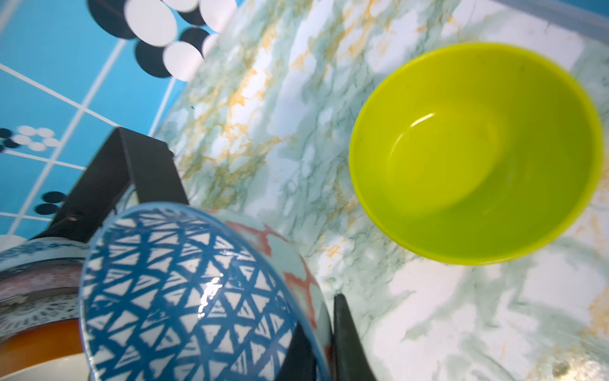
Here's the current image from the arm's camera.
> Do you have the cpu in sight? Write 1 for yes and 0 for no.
0
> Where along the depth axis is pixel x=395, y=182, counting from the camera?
0.162 meters
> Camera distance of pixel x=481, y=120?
0.143 meters
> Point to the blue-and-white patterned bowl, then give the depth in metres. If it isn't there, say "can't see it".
x=198, y=290, 0.121 meters
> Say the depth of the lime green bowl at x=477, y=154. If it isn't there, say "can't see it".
0.145 meters
